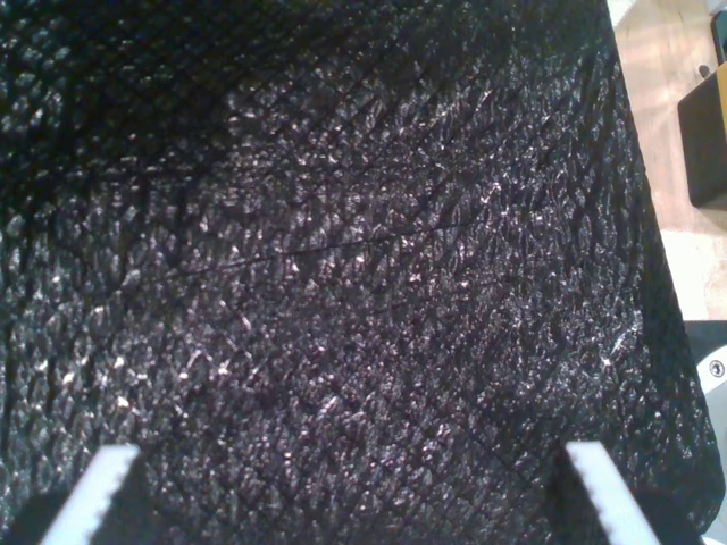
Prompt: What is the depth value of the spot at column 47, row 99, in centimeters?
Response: That's 24.9 centimeters.

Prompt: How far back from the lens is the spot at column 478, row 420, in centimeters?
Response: The spot at column 478, row 420 sits about 23.8 centimeters away.

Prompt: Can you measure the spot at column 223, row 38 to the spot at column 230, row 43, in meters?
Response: That's roughly 0.003 meters.

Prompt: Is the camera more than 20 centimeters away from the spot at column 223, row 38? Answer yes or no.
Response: yes

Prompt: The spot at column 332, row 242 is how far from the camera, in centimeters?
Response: Depth: 24.9 centimeters.

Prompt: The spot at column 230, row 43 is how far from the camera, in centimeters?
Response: Maybe 27.2 centimeters.

